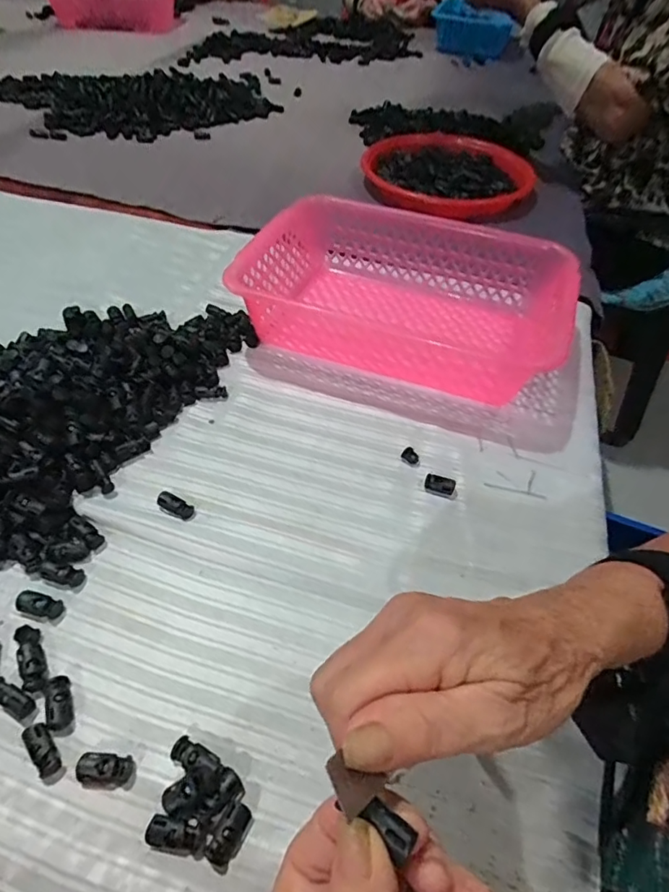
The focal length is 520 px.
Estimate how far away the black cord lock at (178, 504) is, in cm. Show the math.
Endpoints: (157, 496), (194, 516)
Real span ≈ 3.1 cm
Span in pixels = √((194 − 157)² + (516 − 496)²) = 42 px
Distance from the camera = focal length × real span / span in pixels = 520 × 3.1 / 42 = 38.4 cm
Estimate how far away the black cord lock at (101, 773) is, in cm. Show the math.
Endpoints: (75, 769), (134, 772)
Real span ≈ 3.2 cm
Span in pixels = √((134 − 75)² + (772 − 769)²) = 59 px
Distance from the camera = focal length × real span / span in pixels = 520 × 3.2 / 59 = 28.2 cm
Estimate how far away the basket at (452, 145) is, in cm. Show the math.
Endpoints: (360, 160), (532, 192)
Real span ≈ 21.9 cm
Span in pixels = √((532 − 360)² + (192 − 160)²) = 175 px
Distance from the camera = focal length × real span / span in pixels = 520 × 21.9 / 175 = 65.1 cm
